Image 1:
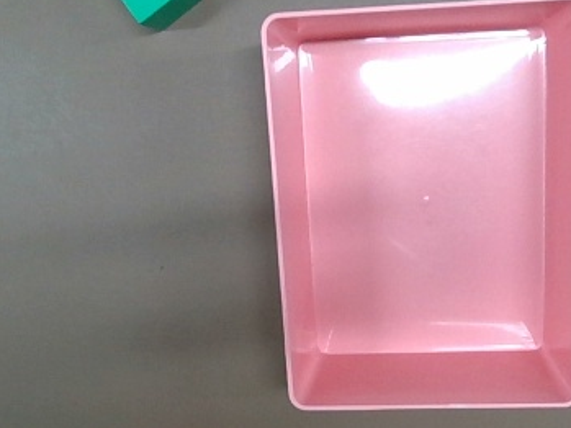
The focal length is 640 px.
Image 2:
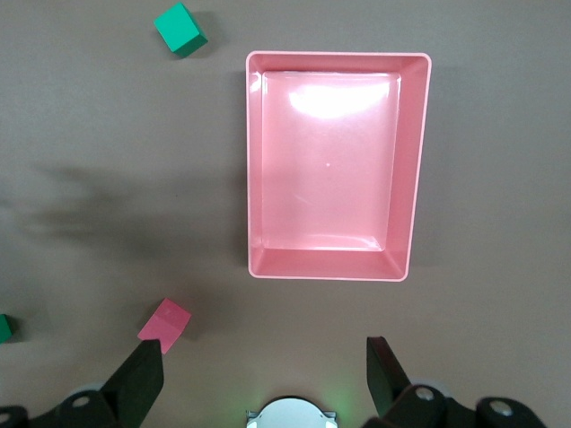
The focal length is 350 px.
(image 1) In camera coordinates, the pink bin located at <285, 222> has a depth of 52.8 centimeters.
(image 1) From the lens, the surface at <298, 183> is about 57.4 centimeters away.
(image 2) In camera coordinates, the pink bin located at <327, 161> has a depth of 58.1 centimeters.
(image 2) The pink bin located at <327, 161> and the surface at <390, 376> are 48.9 centimeters apart.
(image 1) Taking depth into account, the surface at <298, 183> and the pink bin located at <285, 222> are 5.9 centimeters apart.
